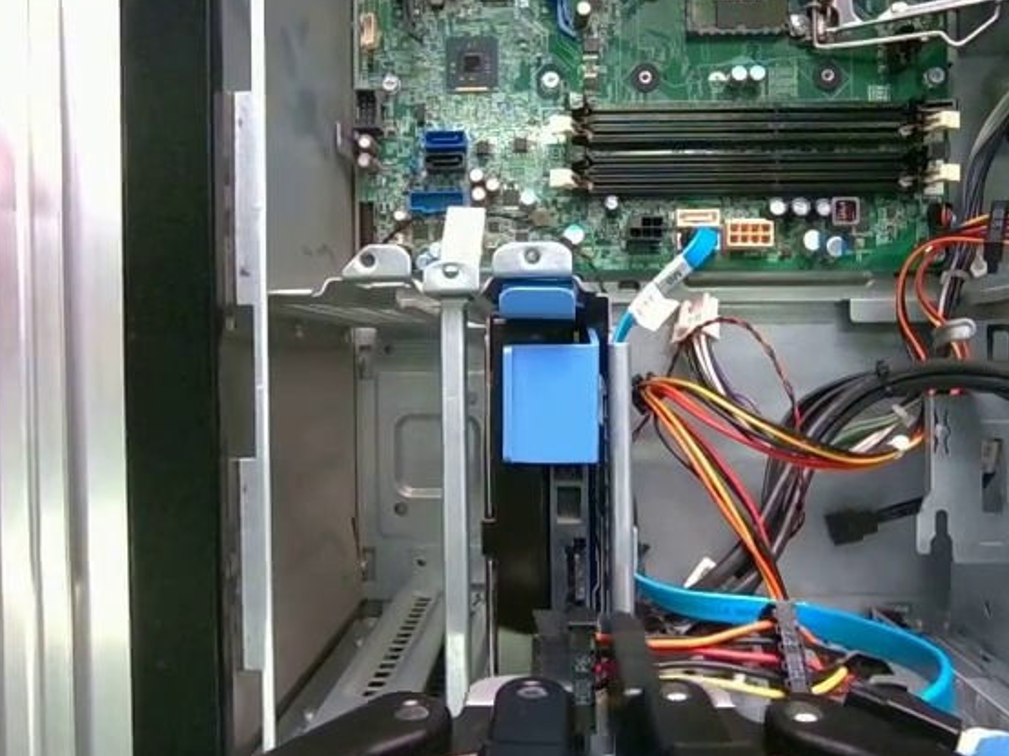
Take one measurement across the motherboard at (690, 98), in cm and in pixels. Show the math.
Actual size: about 24.3 cm
Edge pixels: (356, 98), (947, 98)
Size in pixels = 947 - 356 = 591 px
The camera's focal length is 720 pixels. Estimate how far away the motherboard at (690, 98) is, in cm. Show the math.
Depth = focal length * actual size / size in pixels = 720 * 24.3 / 591 = 29.6 cm
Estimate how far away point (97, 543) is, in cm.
32.2
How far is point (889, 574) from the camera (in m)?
0.312
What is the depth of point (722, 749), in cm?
9.1
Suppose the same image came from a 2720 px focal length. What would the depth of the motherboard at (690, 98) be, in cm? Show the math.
Depth = focal length * actual size / size in pixels = 2720 * 24.3 / 591 = 111.8 cm
